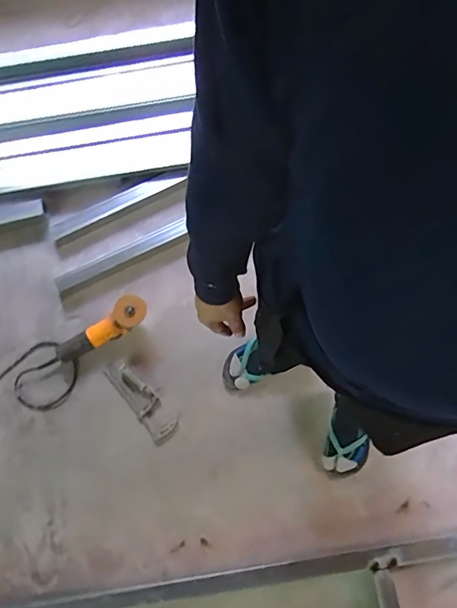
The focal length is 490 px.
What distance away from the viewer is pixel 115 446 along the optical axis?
1.267 m

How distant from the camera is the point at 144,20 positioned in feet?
5.952

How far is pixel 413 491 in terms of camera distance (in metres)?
1.245

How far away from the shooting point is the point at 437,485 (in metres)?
1.243

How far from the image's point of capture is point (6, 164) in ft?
4.776

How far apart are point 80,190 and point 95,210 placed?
0.074m

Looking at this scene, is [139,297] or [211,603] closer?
[211,603]

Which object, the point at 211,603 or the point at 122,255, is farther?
the point at 122,255

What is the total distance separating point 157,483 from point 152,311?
0.462 metres

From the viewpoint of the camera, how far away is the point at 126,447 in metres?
1.270

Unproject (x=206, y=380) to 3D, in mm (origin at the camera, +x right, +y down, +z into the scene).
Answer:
(-61, 211, 1340)

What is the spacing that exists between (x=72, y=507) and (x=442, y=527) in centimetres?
90.7

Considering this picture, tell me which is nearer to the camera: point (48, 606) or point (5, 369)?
point (48, 606)

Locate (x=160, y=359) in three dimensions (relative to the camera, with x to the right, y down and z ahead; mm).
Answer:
(-190, 155, 1352)

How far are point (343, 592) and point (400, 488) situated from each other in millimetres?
292

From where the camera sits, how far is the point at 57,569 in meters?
1.205

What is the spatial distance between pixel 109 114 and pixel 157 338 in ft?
2.374

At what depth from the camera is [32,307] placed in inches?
54.76

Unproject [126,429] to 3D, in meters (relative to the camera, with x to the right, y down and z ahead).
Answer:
(-0.270, 0.332, 1.283)

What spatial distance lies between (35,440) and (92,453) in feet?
0.527

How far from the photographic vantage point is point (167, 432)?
51.02 inches
